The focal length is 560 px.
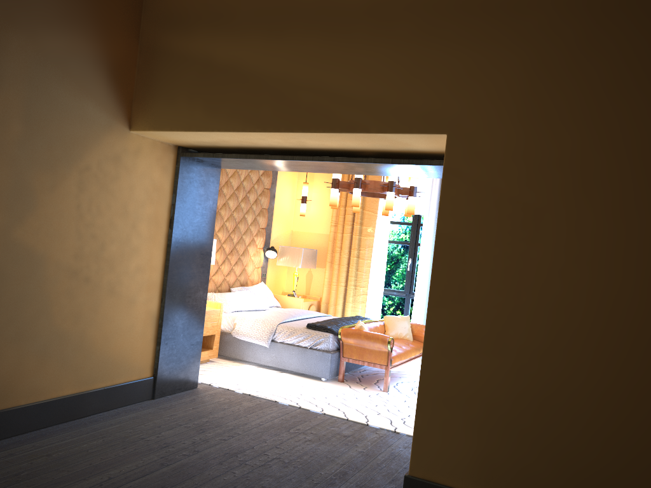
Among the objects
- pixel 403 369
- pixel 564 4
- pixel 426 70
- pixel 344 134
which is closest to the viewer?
pixel 564 4

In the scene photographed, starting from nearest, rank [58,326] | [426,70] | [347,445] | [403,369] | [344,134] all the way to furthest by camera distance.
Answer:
1. [426,70]
2. [344,134]
3. [58,326]
4. [347,445]
5. [403,369]

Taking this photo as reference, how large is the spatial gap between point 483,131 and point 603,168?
0.66 meters

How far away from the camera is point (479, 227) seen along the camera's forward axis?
318 centimetres

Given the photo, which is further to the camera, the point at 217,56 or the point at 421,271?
the point at 421,271

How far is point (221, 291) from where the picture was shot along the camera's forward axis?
24.7ft

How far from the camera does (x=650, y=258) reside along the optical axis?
111 inches

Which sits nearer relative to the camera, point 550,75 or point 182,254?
point 550,75

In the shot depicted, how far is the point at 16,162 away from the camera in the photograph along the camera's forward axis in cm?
356

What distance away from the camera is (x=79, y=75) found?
154 inches

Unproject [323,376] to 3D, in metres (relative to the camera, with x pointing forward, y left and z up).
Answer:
(6.15, 0.02, -1.32)

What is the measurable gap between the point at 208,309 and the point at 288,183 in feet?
10.6

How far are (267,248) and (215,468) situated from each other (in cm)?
515

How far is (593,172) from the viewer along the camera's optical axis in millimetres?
2934

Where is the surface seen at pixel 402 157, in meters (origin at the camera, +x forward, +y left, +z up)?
(4.19, -0.57, 0.73)

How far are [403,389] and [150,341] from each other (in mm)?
2851

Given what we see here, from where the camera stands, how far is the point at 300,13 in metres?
3.74

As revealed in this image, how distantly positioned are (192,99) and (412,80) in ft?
5.43

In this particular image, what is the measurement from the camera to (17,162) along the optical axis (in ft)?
11.7

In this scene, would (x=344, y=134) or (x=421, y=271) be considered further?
(x=421, y=271)

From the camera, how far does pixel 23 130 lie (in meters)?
3.58

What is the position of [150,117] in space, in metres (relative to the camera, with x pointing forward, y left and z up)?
(4.28, 1.32, 1.05)

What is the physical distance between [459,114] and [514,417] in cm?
172
